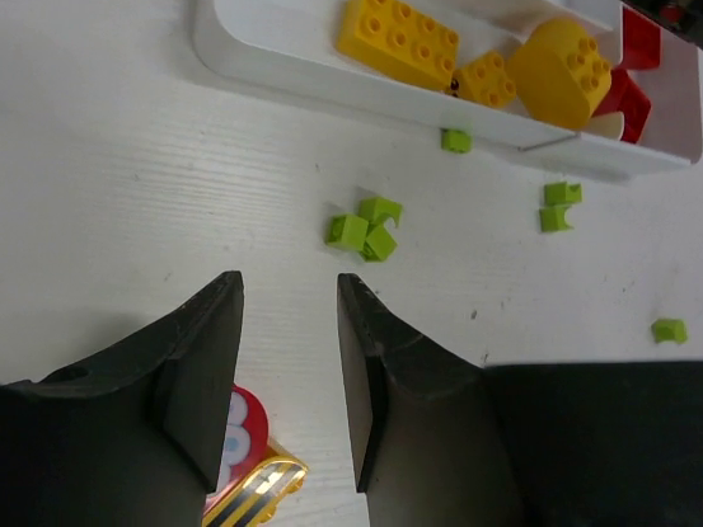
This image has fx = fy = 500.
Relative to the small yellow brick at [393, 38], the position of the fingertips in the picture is lower.
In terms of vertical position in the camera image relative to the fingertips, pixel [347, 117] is further up.
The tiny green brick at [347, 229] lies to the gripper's right.
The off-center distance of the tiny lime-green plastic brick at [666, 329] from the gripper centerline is 271 millimetres right.
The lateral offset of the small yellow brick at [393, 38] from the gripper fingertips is 46 millimetres right.
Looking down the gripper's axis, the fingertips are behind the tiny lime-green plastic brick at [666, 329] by 92 millimetres.
